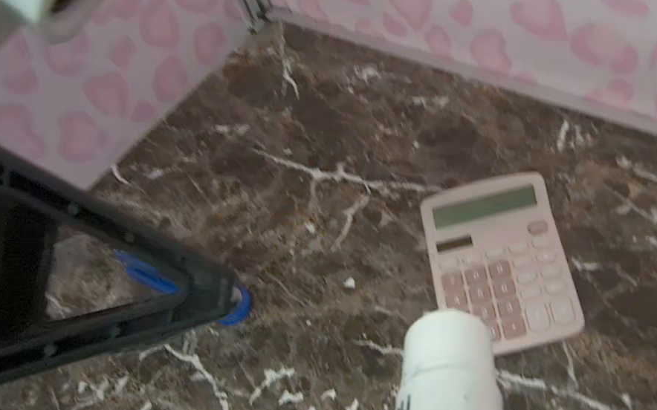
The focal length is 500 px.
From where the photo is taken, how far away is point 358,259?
50.0 cm

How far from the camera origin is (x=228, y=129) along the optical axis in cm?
67.7

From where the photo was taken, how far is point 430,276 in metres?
0.461

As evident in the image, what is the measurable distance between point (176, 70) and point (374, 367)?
21.93 inches

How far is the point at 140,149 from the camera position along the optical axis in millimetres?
706

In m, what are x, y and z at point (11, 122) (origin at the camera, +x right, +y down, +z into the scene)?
(-0.355, -0.085, 0.695)

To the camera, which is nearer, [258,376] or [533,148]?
[258,376]

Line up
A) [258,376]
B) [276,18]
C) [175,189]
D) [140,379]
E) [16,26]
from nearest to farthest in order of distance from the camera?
[16,26] < [258,376] < [140,379] < [175,189] < [276,18]

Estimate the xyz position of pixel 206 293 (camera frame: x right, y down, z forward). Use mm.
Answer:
(-36, 27, 168)

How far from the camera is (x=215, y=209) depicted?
0.602m

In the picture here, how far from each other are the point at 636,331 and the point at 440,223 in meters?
0.192

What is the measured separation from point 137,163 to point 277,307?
0.294 metres

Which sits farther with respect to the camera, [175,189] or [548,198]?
[175,189]

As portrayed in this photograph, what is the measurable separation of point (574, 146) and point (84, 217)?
0.471m

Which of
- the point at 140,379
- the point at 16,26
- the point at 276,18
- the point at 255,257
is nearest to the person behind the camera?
the point at 16,26

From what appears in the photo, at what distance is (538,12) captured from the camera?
20.53 inches

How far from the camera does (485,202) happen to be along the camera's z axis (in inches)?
17.47

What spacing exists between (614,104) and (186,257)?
0.527 meters

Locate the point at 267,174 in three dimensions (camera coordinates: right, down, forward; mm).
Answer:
(-62, -30, 609)

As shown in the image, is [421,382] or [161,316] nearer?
[421,382]

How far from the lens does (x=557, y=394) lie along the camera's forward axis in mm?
361

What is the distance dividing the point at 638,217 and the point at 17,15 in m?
0.457

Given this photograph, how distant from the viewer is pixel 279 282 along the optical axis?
516 mm
